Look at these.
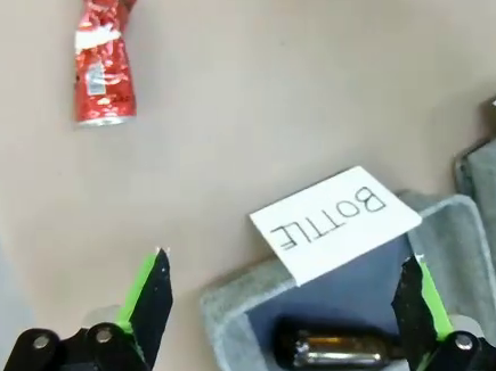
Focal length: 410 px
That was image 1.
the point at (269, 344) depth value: 37 centimeters
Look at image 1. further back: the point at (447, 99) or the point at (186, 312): the point at (447, 99)
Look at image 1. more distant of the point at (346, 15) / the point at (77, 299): the point at (346, 15)
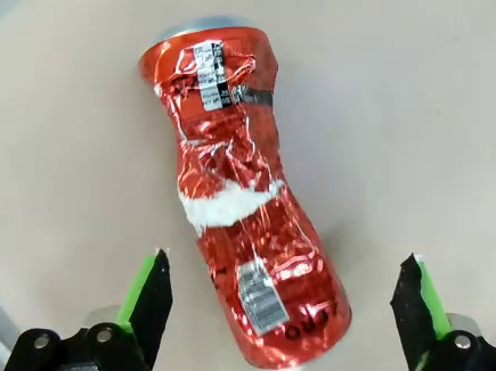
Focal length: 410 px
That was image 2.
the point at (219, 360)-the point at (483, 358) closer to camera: the point at (483, 358)
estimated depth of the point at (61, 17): 17 centimeters
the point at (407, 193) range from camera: 18 centimeters
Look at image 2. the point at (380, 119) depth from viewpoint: 17 centimeters
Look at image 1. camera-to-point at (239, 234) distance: 34 centimeters
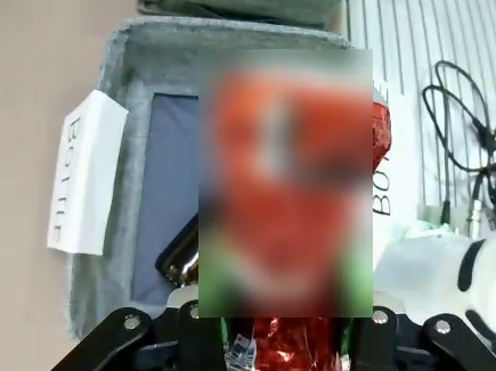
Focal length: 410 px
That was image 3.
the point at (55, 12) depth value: 45 centimeters
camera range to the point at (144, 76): 40 centimeters
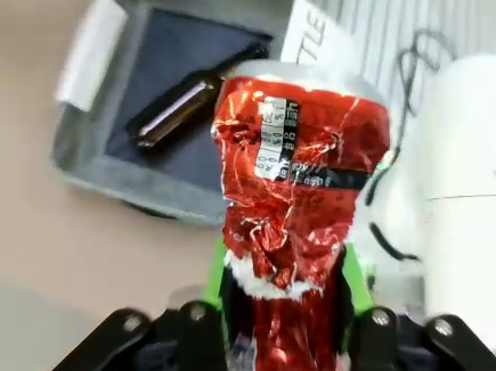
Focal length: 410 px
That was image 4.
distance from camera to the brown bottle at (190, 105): 48 centimeters
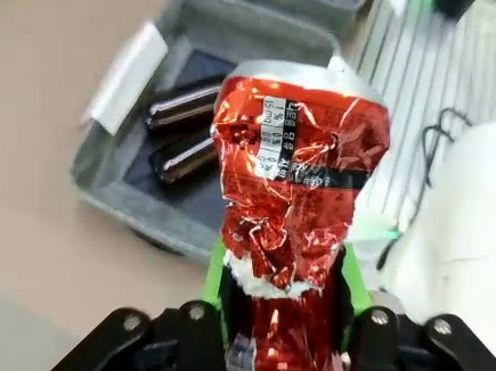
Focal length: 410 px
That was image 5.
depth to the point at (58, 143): 51 centimeters
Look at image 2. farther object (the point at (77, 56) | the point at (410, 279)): the point at (77, 56)
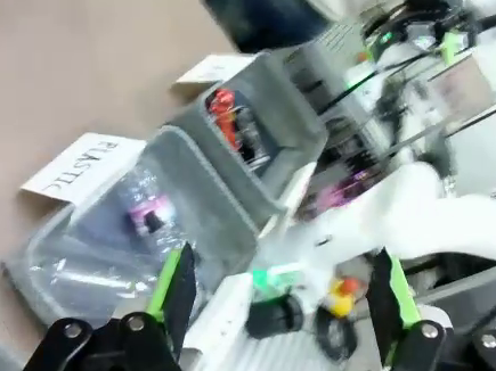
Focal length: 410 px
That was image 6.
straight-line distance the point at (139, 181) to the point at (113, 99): 16 centimeters
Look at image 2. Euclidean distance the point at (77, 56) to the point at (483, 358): 19 centimeters
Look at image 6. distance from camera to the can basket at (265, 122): 92 centimeters
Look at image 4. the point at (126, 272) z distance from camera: 48 centimeters
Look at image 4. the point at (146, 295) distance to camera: 48 centimeters
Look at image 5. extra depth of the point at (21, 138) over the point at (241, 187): 39 centimeters
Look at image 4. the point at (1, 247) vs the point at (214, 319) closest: the point at (214, 319)
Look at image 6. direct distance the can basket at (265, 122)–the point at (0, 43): 58 centimeters
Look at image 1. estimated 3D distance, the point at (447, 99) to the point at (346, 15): 15 centimeters
